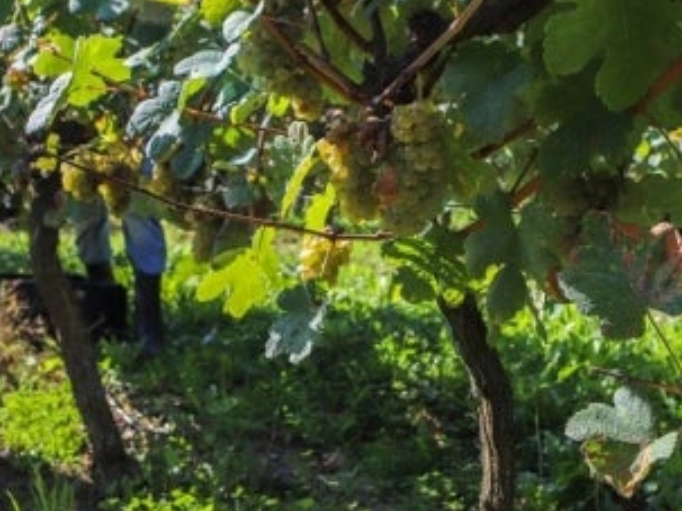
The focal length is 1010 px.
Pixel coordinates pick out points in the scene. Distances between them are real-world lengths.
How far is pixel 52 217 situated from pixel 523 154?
5.89 ft

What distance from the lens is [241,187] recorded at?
181cm

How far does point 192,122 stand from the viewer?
163 centimetres

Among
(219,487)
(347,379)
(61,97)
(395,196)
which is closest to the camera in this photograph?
(395,196)

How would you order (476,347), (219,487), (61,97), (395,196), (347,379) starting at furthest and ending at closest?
(347,379), (219,487), (476,347), (61,97), (395,196)

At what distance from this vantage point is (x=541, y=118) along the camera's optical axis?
1153 mm

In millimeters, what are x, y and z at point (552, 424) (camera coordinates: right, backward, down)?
(710, -3496, 560)

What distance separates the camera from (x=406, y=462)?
11.0 ft

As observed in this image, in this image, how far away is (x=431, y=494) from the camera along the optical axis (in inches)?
123

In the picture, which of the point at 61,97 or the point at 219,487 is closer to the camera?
the point at 61,97

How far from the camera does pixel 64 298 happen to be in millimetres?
3134

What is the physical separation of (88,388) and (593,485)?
60.8 inches

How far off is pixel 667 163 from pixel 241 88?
0.61 metres

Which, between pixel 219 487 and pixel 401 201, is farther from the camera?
pixel 219 487

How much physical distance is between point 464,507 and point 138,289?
1.95 meters

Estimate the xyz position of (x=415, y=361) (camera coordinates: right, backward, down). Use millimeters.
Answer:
(292, -4068, 410)

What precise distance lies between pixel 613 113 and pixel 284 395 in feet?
9.62

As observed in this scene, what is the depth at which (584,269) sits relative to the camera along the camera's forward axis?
3.43ft

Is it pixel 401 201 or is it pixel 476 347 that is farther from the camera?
pixel 476 347

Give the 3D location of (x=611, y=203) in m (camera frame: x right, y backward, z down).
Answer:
(0.32, -1.22, -0.06)

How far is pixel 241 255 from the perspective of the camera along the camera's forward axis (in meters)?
1.59

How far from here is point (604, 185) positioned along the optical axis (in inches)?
48.4

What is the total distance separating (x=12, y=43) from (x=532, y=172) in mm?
1025
